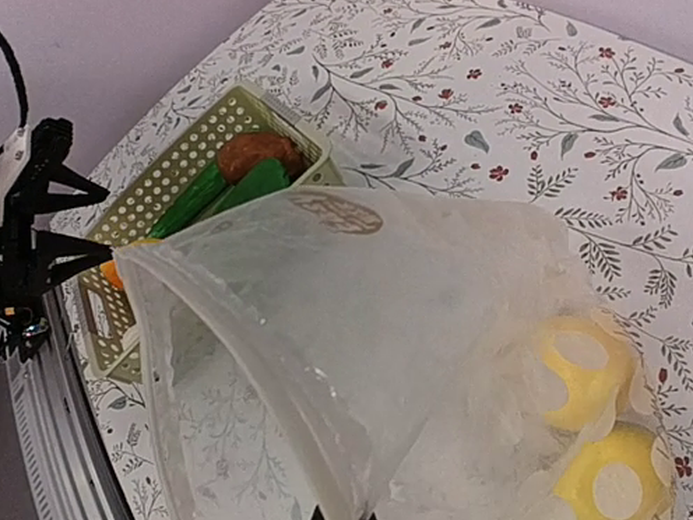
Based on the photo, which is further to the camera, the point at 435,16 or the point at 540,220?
the point at 435,16

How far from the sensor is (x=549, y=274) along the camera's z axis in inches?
12.56

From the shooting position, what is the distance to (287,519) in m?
0.337

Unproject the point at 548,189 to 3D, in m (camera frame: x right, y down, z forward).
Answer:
(0.168, -0.059, 0.371)

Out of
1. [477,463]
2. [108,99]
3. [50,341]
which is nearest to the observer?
[477,463]

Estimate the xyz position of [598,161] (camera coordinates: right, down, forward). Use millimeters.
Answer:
(214, -85, 362)

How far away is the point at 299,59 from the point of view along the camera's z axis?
2.066ft

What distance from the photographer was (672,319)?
27.9 cm

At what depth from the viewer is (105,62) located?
720mm

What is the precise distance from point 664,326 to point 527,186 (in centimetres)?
16.3

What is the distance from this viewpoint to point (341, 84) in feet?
1.829

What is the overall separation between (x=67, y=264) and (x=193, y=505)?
240mm

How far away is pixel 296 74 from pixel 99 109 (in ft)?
1.338

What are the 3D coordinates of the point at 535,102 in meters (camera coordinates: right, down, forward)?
(0.183, -0.152, 0.420)

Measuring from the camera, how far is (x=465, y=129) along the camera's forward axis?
0.439 metres

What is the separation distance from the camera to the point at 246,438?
38.5 centimetres

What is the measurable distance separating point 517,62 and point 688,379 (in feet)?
1.161

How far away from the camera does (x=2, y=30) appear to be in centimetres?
57.3

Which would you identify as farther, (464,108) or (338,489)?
(464,108)

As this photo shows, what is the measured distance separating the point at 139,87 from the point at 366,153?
0.546 meters

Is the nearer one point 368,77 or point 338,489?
point 338,489

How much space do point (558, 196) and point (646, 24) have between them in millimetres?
239

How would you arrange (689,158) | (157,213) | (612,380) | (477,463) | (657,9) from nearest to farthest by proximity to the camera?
1. (612,380)
2. (477,463)
3. (689,158)
4. (657,9)
5. (157,213)
